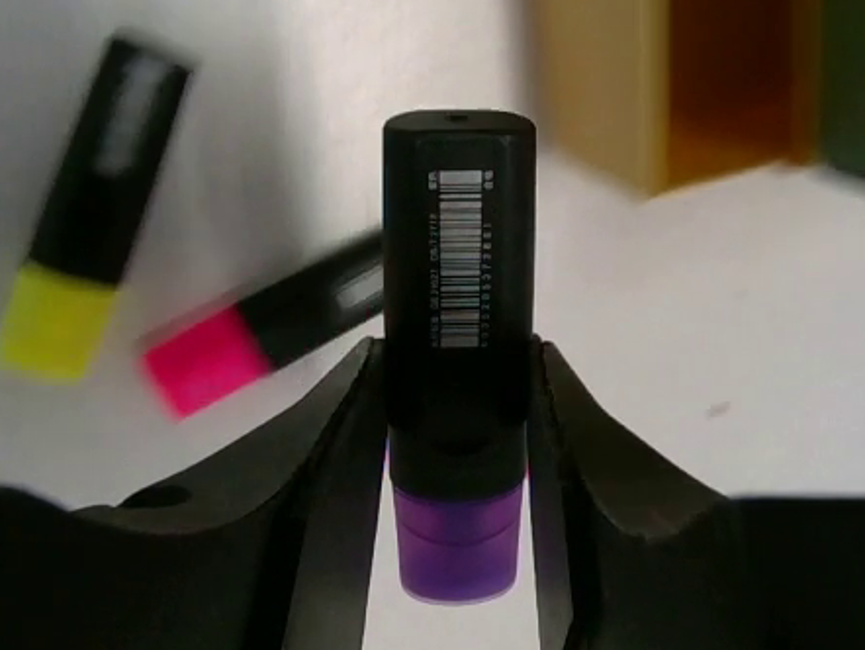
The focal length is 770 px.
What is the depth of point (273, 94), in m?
0.24
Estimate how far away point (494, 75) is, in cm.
26.5
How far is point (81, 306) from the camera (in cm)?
22.7
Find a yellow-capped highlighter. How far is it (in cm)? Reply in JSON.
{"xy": [71, 275], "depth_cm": 22.3}
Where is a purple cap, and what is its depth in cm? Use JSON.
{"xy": [458, 545], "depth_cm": 13.9}
